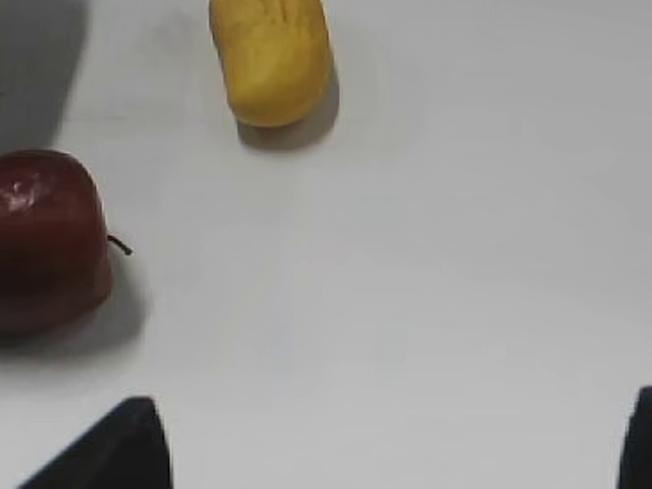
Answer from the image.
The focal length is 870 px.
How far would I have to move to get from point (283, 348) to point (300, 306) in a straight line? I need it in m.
0.026
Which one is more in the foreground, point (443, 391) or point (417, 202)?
point (443, 391)
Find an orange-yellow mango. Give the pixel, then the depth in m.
(270, 36), 0.485m
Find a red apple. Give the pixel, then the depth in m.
(0, 241), 0.363m
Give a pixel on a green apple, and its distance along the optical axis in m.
green apple not visible
